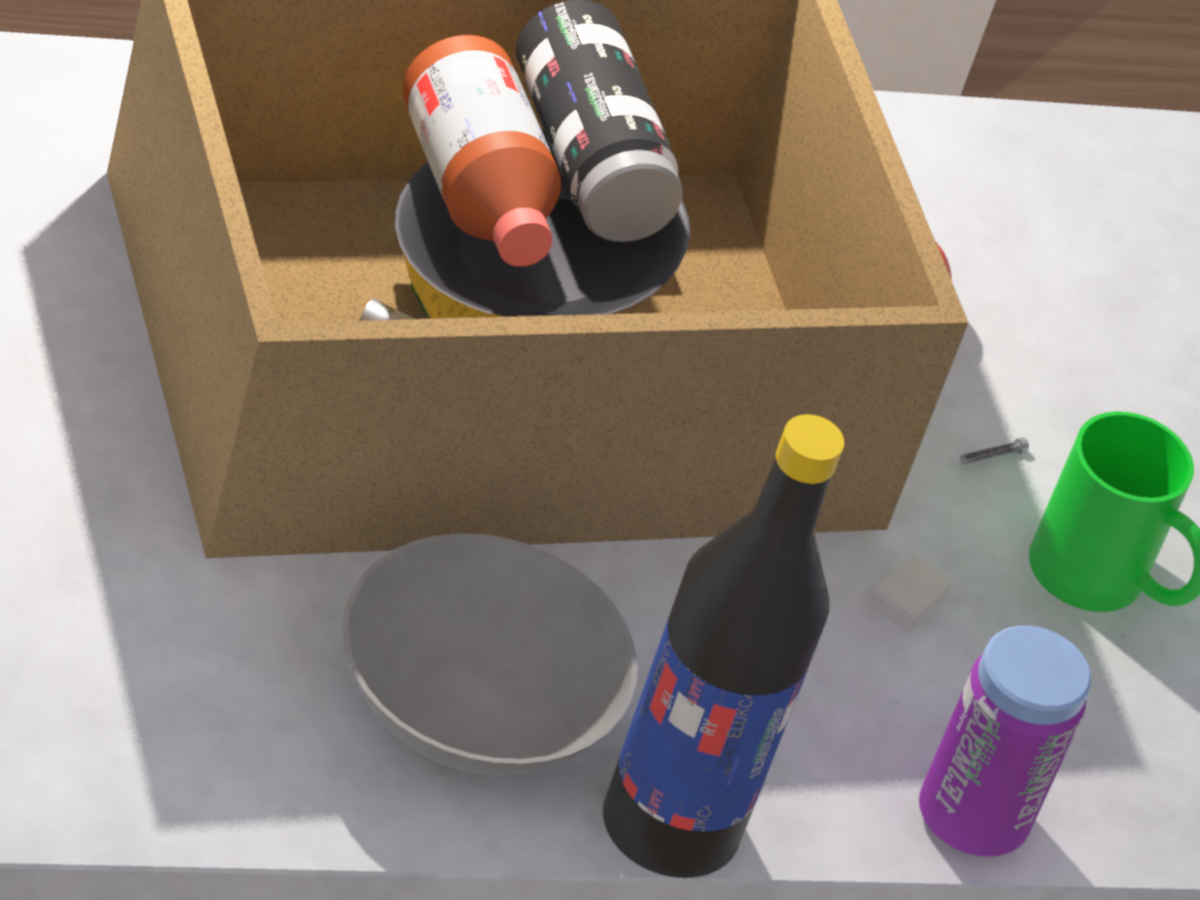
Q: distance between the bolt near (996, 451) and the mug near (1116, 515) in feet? around 0.4 ft
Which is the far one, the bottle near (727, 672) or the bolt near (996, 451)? the bolt
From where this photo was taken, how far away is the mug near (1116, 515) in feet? around 8.7 ft
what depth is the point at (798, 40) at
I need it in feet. around 9.2 ft
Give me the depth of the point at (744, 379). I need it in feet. around 8.5 ft
